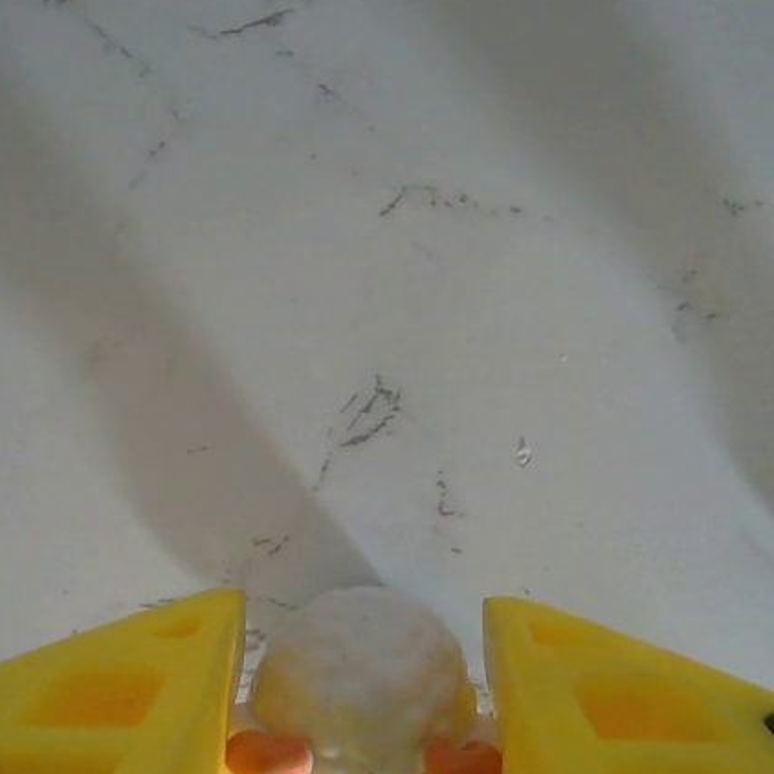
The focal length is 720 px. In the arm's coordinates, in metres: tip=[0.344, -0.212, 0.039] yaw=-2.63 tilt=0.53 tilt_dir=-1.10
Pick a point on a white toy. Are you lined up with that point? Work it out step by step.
White toy: pixel (365, 732)
Going straight down, the gripper lands at: (367, 633)
Offset right in the image ≈ 0.000 m
Offset up in the image ≈ -0.009 m
Image right, in the arm's axes = (cos(yaw), sin(yaw)) = (cos(-2.63), sin(-2.63)) = (-0.872, -0.490)
Image up, in the arm's axes = (-sin(yaw), cos(yaw)) = (0.490, -0.872)
Move = offset right × image right + offset up × image up = 0.000 × (-0.872, -0.490) + (-0.009) × (0.490, -0.872) = (-0.004, 0.008) m
Target = tip + move = (0.344, -0.212) + (-0.004, 0.008) = (0.340, -0.204) m
Length of the move = √((-0.004)² + 0.008²) = 0.009 m
Lined up (within 0.02 m)? 0.009 < 0.02, so yes
